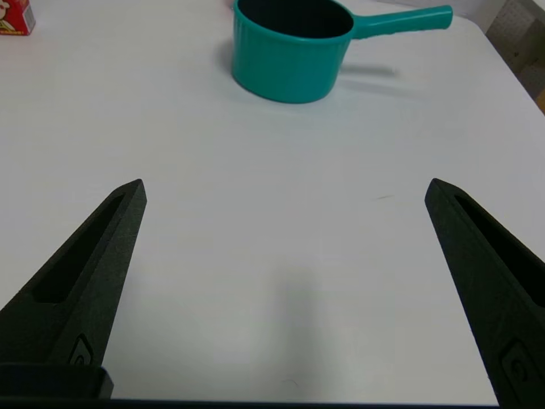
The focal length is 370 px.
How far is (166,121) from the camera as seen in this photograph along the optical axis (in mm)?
300

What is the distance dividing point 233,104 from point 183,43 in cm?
11.7

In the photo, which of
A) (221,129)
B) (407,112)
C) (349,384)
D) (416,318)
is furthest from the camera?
(407,112)

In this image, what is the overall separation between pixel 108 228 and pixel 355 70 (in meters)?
0.374

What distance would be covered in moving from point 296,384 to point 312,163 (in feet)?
0.546

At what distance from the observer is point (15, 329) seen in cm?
6.3

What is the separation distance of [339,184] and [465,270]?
0.624 feet

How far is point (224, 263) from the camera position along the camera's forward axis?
8.72 inches

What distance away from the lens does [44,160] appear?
251mm

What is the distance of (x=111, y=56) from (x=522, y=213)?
1.271ft

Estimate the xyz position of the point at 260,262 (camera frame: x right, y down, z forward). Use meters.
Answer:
(-0.007, 0.036, 0.227)

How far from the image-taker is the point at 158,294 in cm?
20.2

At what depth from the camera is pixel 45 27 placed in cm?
36.7

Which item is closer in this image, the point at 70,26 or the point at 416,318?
the point at 416,318

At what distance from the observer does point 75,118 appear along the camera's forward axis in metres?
0.284

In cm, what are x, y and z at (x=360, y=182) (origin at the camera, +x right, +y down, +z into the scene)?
(6.8, -1.7, 29.0)

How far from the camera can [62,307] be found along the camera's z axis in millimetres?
69

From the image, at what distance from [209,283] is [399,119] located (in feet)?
0.819

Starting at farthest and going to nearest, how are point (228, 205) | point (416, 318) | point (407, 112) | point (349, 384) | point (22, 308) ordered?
point (407, 112) → point (228, 205) → point (416, 318) → point (349, 384) → point (22, 308)

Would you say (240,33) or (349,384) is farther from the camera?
(240,33)

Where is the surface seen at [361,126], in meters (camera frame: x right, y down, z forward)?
(0.081, -0.071, 0.341)

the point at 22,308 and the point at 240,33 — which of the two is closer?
the point at 22,308

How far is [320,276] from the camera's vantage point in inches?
8.97
